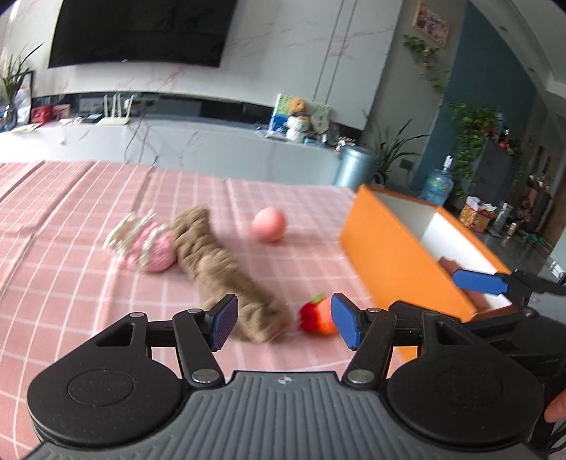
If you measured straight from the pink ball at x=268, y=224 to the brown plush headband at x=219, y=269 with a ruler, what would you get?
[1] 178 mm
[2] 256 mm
1
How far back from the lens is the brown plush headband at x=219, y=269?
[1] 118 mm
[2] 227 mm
2
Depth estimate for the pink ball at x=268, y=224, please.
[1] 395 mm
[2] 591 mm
1
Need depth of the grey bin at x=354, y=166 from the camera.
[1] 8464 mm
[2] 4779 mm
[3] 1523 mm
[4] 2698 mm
3
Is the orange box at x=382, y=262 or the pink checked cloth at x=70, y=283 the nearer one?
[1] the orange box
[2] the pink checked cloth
2
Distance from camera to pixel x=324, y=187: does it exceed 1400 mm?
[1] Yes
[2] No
2
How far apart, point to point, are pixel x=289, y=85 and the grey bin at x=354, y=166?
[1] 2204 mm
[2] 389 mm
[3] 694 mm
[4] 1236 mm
3
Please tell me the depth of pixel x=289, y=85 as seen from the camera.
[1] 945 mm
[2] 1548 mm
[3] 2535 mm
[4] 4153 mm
2
